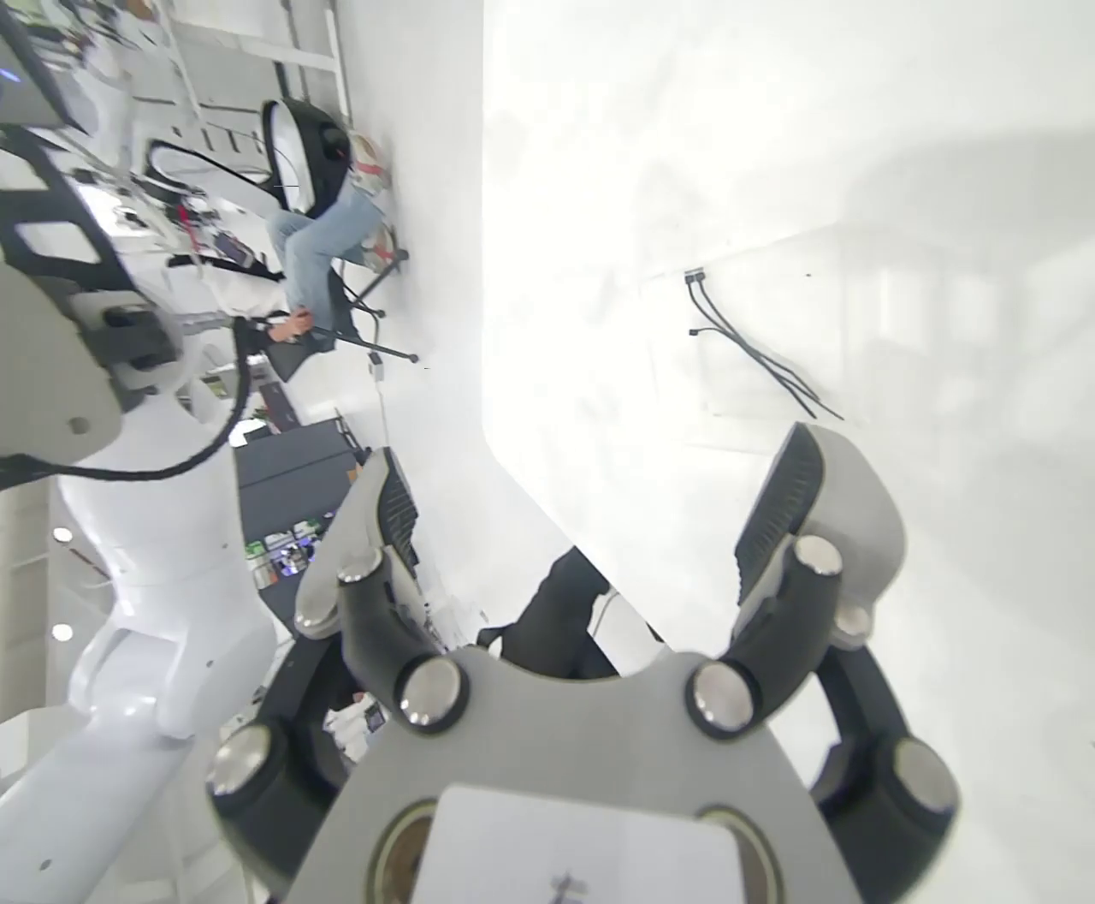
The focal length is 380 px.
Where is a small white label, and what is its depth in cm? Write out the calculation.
Pixel: (496, 846)
Edges: (428, 844), (736, 844)
Size in pixels = 736 - 428 = 308 px
True size ≈ 3.7 cm
Distance = focal length · true size / size in pixels = 380 · 3.7 / 308 = 4.6 cm
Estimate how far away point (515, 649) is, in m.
0.937
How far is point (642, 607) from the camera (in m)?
0.354
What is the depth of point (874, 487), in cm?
7.8
